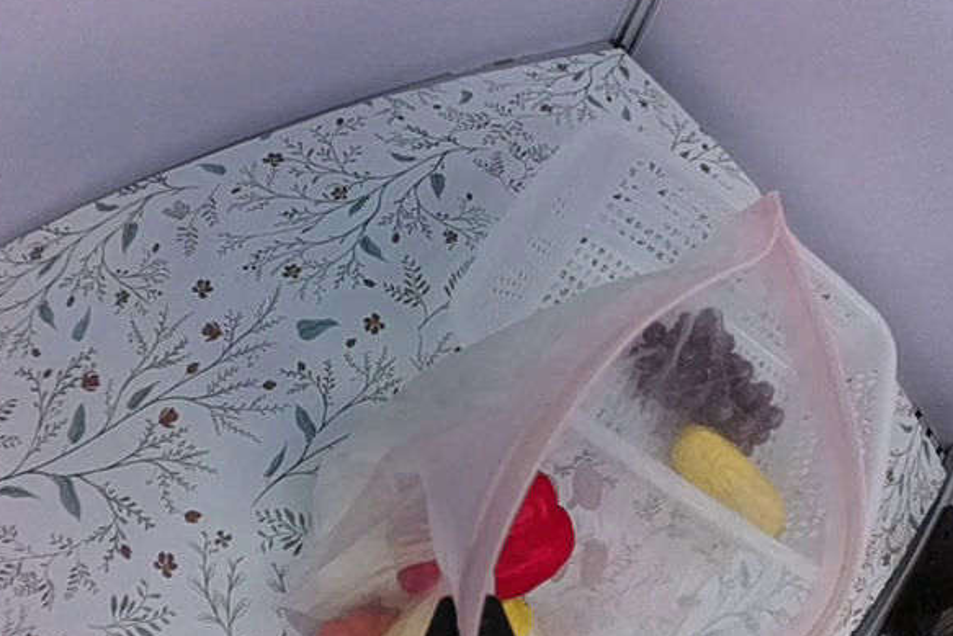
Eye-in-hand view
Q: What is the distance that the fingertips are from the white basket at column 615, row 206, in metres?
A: Around 0.440 m to the white basket at column 615, row 206.
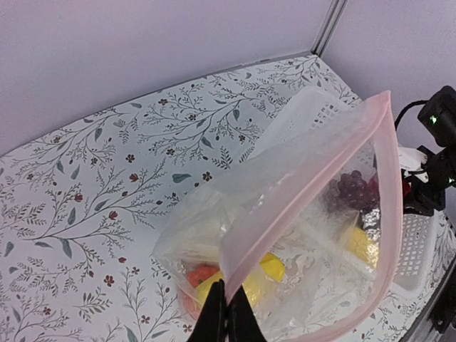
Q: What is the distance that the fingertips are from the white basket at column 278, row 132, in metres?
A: Around 0.292 m to the white basket at column 278, row 132.
